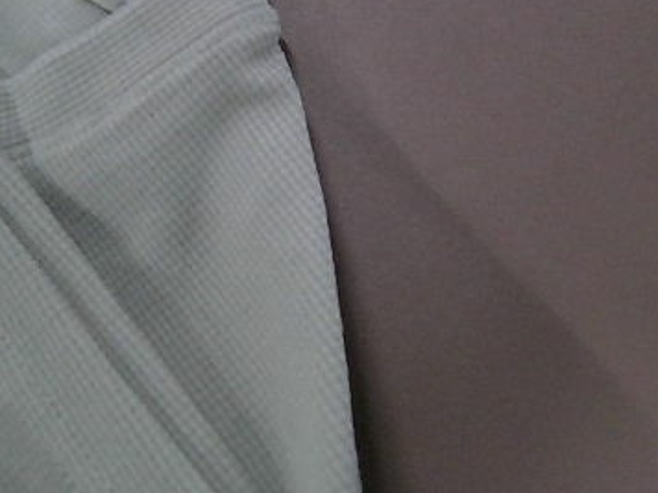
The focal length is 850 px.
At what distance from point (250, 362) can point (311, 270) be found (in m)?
0.03

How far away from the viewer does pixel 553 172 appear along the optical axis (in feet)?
0.66

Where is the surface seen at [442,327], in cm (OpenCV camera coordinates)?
(2.6, 1.9, 20.1)

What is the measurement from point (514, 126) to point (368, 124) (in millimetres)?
34

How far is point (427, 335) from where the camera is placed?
7.93 inches

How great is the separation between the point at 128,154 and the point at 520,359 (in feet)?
0.34

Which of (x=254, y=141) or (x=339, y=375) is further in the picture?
(x=254, y=141)

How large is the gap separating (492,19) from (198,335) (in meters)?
0.10

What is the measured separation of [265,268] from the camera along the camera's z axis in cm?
19.7

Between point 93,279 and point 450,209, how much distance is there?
0.09 metres

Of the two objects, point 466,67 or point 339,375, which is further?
point 466,67

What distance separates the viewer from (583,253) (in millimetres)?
201

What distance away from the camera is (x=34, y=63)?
20.6 cm

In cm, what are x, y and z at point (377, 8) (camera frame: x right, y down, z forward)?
(1.2, -5.8, 20.7)

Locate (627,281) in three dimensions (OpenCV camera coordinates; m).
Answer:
(0.068, 0.008, 0.200)

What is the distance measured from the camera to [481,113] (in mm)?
204

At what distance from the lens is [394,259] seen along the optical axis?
7.99 inches

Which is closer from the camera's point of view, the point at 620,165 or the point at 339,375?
the point at 339,375

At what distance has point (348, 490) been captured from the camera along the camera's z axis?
0.17m

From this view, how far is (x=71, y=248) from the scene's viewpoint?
0.655ft

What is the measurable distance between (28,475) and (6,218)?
2.38 inches
